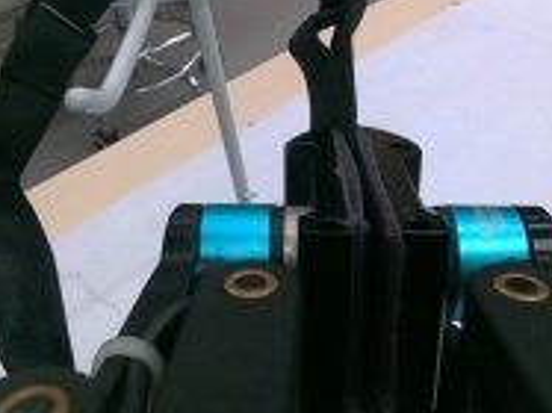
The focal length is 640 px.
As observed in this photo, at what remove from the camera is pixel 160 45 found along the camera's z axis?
1578mm

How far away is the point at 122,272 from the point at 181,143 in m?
0.12

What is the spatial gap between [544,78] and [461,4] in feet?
0.35

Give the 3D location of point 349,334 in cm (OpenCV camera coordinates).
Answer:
(0.9, 1.6, 8.3)

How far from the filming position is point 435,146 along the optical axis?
386mm

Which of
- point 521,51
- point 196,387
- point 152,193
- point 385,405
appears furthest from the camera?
point 521,51

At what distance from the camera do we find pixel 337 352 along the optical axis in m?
0.08

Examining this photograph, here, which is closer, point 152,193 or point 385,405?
point 385,405

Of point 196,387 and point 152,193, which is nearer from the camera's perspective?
point 196,387

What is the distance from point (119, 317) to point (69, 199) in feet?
0.38

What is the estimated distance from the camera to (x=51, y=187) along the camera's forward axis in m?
0.43

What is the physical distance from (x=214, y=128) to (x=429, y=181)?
6.04 inches

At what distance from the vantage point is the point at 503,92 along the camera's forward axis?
0.41m

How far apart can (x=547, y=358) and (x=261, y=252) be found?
1.46 inches

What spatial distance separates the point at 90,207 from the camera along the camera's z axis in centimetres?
40.0

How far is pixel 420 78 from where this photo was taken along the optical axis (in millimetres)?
431

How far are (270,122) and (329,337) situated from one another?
342mm

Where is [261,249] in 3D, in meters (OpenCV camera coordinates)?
(-0.002, 0.005, 0.085)

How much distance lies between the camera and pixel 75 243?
366mm

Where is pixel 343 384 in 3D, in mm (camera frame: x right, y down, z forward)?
(9, 23, 85)

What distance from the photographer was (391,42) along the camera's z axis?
1.521 feet

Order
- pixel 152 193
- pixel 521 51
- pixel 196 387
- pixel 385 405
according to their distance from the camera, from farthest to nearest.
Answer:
1. pixel 521 51
2. pixel 152 193
3. pixel 385 405
4. pixel 196 387
